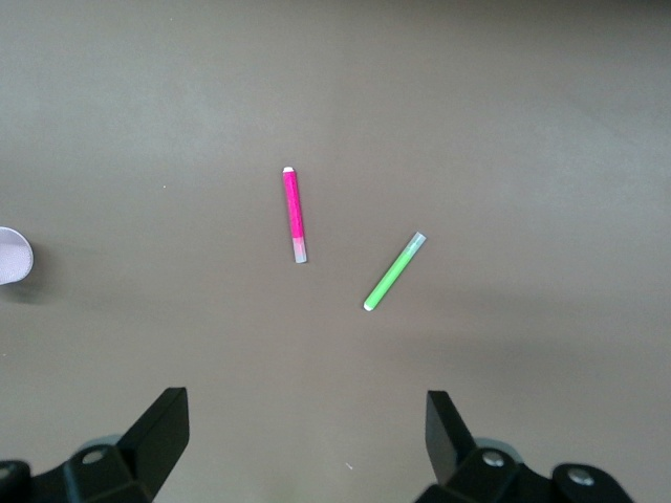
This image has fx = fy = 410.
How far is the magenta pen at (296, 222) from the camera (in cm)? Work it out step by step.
Real span ≈ 13.2 cm
Edges: (288, 166), (302, 262)
Apparent span = √((302 − 288)² + (262 − 166)²) = 97 px
Depth = focal length × real span / apparent span = 410 × 13.2 / 97 = 55.8 cm
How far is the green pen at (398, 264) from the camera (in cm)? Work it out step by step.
Real span ≈ 13.1 cm
Edges: (366, 309), (422, 234)
Apparent span = √((422 − 366)² + (309 − 234)²) = 94 px
Depth = focal length × real span / apparent span = 410 × 13.1 / 94 = 57.1 cm
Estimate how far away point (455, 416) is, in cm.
12.8
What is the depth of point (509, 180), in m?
0.554
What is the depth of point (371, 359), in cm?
60.0
